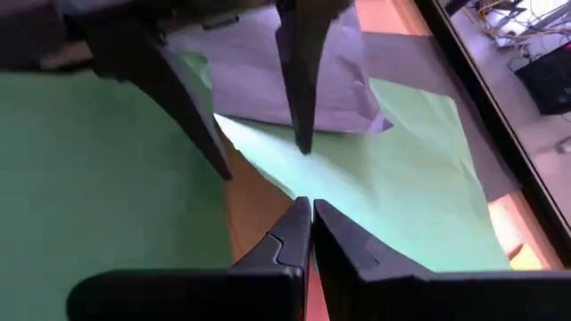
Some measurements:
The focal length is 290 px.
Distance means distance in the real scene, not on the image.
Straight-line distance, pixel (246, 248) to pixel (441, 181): 22.0 centimetres.
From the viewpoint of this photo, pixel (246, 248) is 19.2 centimetres away.
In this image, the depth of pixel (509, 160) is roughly 36.8 centimetres.
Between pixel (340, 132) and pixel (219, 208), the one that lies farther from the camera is pixel (340, 132).
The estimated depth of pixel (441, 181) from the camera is 30.0 centimetres.
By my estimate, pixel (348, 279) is 6.6 centimetres from the camera.
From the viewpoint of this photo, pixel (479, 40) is 244.8 centimetres away.
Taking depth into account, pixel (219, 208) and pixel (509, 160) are 37.7 centimetres apart.
